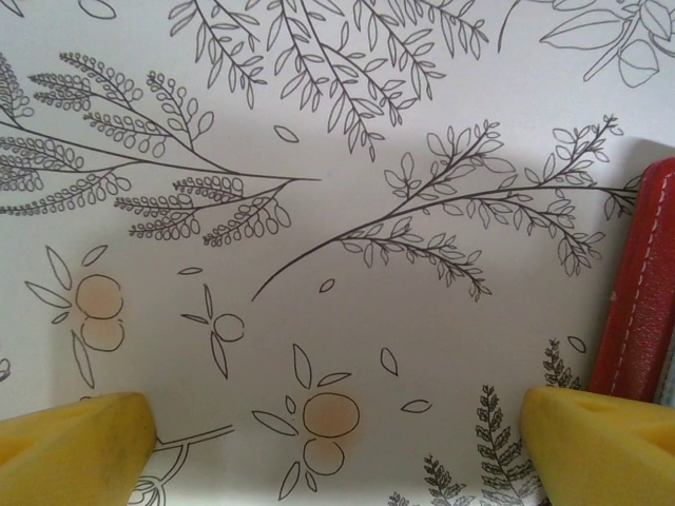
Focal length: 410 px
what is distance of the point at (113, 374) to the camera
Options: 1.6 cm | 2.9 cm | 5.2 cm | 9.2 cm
9.2 cm
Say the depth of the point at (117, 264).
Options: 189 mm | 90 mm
90 mm
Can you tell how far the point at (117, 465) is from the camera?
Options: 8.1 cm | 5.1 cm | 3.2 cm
8.1 cm
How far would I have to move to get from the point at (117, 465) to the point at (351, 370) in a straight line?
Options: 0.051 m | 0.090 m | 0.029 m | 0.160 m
0.051 m
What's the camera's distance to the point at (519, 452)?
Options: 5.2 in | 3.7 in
3.7 in
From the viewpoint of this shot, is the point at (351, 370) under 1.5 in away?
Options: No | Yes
No
